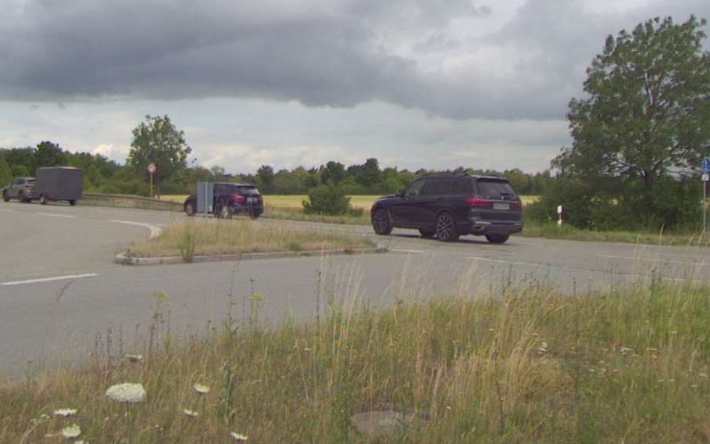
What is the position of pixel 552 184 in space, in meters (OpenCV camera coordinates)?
(8.54, -1.66, 35.63)

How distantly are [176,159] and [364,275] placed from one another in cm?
4681

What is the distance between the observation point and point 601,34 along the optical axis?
34.7 meters

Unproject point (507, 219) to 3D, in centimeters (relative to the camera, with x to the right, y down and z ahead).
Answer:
(382, -10, 2059)

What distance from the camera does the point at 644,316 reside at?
22.7 feet

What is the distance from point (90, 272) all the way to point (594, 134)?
25451 millimetres

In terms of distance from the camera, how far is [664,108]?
32223 millimetres

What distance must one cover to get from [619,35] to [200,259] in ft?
85.0

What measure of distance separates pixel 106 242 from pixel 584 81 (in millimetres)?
23904

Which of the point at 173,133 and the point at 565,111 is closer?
the point at 565,111

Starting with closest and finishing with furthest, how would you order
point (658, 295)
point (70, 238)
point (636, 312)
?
point (636, 312), point (658, 295), point (70, 238)

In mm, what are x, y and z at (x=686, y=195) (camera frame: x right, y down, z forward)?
(12710, -1090, 32270)

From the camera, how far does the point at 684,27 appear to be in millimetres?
34122

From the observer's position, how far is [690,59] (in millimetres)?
34388

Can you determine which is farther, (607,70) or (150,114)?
(150,114)

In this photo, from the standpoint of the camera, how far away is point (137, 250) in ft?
42.3

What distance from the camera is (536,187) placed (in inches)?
1463

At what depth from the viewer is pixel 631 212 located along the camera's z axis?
3361cm

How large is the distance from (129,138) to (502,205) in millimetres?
41235

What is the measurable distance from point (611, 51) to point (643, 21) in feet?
5.47

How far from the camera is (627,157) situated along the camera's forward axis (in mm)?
35374

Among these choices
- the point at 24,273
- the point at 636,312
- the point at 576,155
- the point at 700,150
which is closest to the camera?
the point at 636,312

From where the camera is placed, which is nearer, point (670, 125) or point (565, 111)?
point (670, 125)
